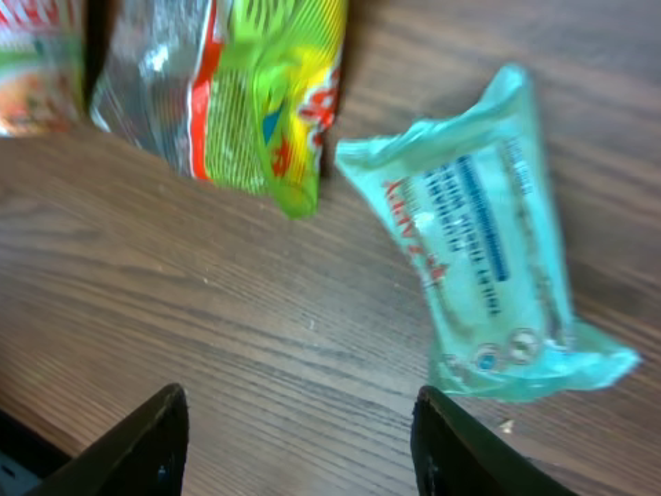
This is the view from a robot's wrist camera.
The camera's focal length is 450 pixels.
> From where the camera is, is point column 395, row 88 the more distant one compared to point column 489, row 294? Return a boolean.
True
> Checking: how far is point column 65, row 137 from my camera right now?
269mm.
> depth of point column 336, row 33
165mm.
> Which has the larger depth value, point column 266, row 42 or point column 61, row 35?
Point column 61, row 35.
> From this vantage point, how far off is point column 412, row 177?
173mm.
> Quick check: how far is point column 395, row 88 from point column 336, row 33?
45mm.
